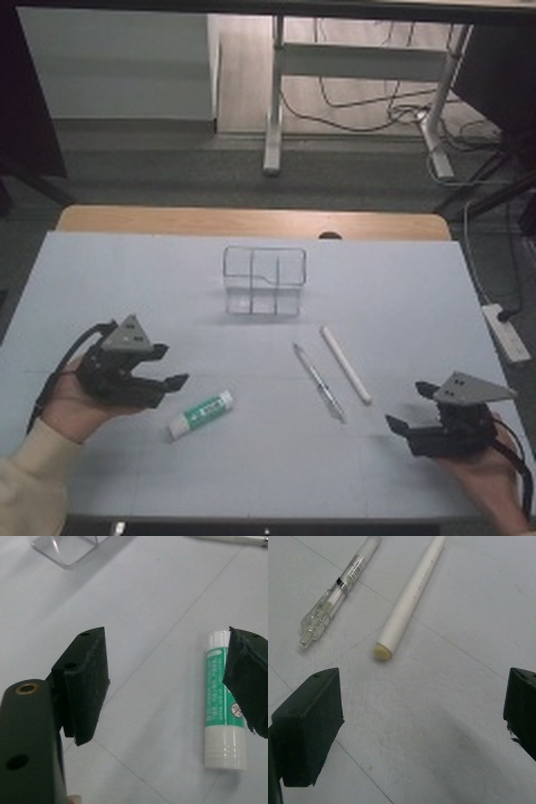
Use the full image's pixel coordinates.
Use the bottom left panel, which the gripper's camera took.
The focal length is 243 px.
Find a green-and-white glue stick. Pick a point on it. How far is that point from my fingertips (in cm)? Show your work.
Where the fingertips would meet: pixel (161, 659), depth ≈ 10.8 cm
Green-and-white glue stick: pixel (221, 703), depth ≈ 15.8 cm
Forward = object depth − fingertip depth = 15.8 − 10.8 = 5.0 cm
Right of the fingertips ≈ 4.1 cm
Down from the fingertips ≈ 2.7 cm
Total distance = √(forward² + right² + down²) = √(5.0² + 4.1² + 2.7²) = 7.0 cm
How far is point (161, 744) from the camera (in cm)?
17.1
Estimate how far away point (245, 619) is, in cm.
21.4
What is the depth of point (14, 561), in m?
0.242
